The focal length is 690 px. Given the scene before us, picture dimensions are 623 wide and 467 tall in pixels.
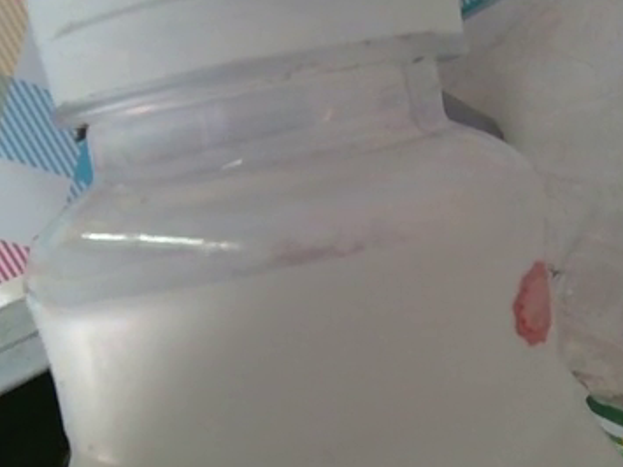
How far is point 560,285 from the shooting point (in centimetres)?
49.0

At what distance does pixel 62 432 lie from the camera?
0.363ft

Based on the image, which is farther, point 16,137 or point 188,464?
point 16,137

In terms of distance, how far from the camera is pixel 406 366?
60 mm

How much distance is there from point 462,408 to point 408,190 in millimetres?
20

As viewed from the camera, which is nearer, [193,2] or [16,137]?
[193,2]

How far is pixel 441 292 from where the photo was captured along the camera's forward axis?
6.2 centimetres

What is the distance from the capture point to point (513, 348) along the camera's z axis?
2.58 inches

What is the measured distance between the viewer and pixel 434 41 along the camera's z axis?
0.074 meters

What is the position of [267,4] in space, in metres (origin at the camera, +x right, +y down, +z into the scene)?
(-0.004, -0.021, 0.065)

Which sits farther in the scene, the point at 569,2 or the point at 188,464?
the point at 569,2

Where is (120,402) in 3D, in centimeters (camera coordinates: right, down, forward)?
(-1.8, 1.6, 6.3)

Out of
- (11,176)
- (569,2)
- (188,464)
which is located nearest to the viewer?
(188,464)

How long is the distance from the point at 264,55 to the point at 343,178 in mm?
14

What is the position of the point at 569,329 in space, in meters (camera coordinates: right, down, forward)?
(0.179, 0.066, 0.467)

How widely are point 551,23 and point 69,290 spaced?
0.618 meters

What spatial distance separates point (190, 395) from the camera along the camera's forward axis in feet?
0.195

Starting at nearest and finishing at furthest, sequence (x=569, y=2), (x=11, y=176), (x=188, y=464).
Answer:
(x=188, y=464) < (x=569, y=2) < (x=11, y=176)

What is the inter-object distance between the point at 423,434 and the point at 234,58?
0.125 feet

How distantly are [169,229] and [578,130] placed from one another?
1.702 feet

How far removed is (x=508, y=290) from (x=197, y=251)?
3.0 centimetres

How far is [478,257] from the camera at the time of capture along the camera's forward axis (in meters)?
0.064

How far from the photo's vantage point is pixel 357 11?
6.8 centimetres
